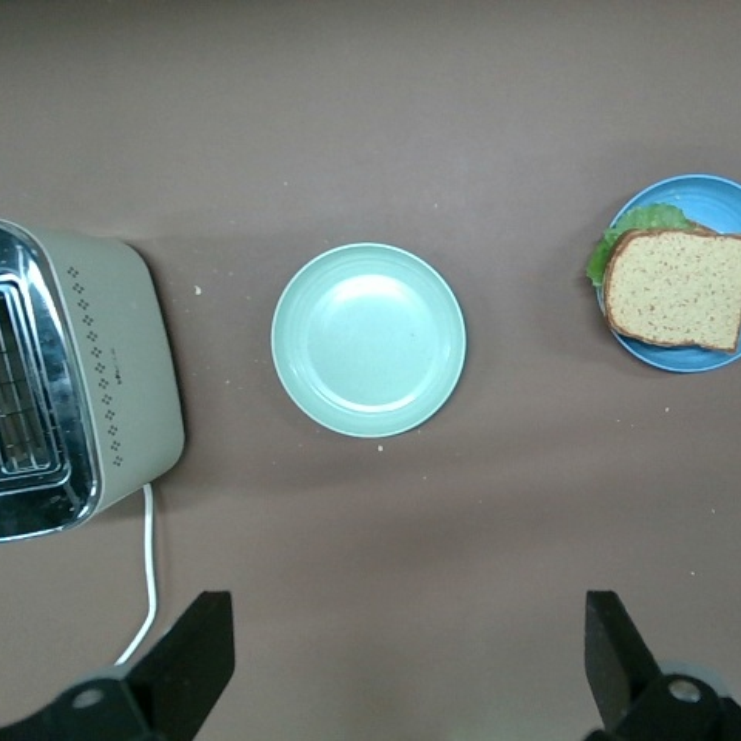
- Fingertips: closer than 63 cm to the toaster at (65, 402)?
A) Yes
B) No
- A) Yes
